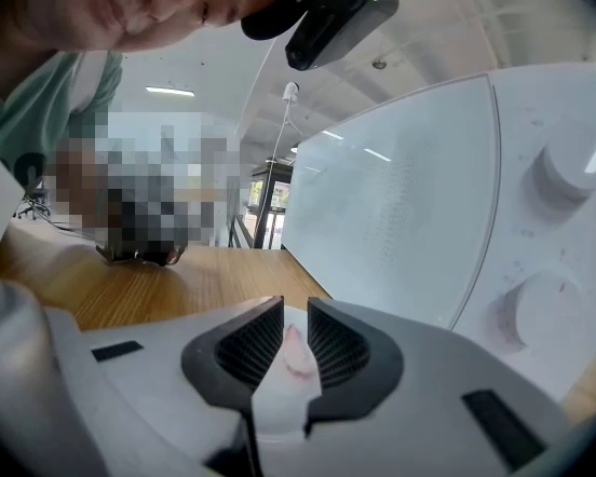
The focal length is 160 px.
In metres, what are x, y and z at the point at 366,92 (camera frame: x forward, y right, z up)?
(2.690, 1.609, 3.292)

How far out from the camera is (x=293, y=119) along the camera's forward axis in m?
4.405

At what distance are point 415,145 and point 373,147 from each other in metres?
0.056

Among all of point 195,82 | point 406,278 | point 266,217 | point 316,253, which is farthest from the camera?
point 195,82

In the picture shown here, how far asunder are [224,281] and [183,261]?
0.100 m

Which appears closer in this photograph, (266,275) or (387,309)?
(387,309)

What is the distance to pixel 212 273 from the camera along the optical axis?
26.2 centimetres

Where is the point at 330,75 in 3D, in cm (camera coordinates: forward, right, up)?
(238.2, 71.8, 338.4)

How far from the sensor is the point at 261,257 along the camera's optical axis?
352 millimetres

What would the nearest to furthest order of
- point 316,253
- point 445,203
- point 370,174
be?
point 445,203 < point 370,174 < point 316,253

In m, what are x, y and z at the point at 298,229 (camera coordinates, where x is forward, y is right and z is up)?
(0.323, 0.001, 0.018)

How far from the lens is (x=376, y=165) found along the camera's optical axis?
0.165 metres

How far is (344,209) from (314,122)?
5667 millimetres

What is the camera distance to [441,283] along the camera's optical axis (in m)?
0.104

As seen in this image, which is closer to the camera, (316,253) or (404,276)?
(404,276)

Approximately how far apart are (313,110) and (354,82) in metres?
1.604

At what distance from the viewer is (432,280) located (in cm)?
11.1

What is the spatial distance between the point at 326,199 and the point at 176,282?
26.7 cm

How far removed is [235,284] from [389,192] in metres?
0.250

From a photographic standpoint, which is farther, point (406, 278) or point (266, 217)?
point (266, 217)

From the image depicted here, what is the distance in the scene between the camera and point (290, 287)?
0.897ft

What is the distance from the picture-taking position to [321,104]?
347.8cm

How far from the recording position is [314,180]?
27.9 cm
